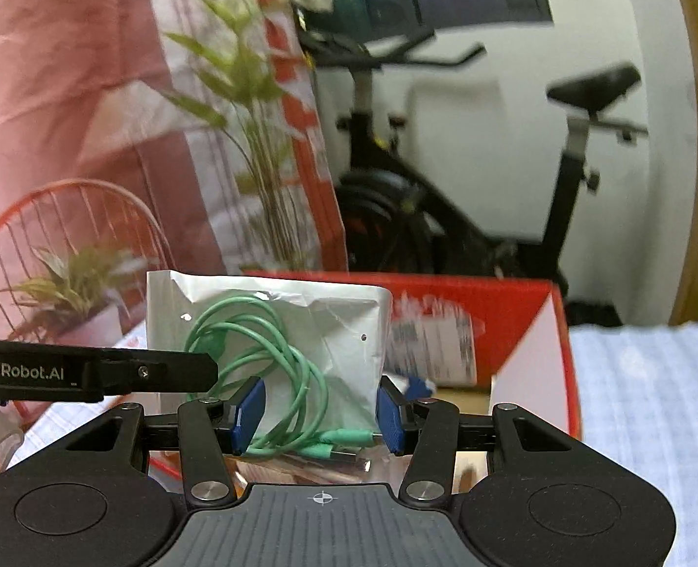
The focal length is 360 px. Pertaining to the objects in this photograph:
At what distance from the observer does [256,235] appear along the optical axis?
32.42 inches

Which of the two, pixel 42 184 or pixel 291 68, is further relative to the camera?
pixel 291 68

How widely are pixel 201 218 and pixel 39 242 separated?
0.339 meters

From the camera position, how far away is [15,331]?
1.349 ft

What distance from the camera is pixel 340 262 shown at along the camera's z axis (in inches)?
42.06

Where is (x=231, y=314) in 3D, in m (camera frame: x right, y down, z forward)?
(-0.050, 0.013, 0.149)

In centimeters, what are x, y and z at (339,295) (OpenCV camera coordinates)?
(-0.4, 0.5, 13.7)

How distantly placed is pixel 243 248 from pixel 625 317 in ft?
3.987

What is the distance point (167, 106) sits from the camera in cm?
58.1

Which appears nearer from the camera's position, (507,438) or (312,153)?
(507,438)

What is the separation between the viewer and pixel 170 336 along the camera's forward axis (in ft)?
0.516

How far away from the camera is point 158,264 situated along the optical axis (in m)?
0.637

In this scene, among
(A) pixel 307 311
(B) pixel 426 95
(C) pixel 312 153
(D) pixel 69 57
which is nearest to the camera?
(A) pixel 307 311

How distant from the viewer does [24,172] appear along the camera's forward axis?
38.9 cm

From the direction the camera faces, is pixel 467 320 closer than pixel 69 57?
Yes

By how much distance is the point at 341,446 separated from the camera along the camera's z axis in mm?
132

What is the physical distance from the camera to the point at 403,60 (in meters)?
0.973

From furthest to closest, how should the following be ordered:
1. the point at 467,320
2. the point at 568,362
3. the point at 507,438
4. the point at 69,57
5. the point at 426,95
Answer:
the point at 426,95 > the point at 69,57 > the point at 467,320 > the point at 568,362 > the point at 507,438

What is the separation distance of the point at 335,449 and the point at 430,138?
118.6cm

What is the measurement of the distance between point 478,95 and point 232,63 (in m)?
0.732

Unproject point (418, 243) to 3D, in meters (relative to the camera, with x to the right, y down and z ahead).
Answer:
(0.200, -0.115, 1.040)

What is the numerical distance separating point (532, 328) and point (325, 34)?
1051 mm

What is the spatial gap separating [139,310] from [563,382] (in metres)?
0.678
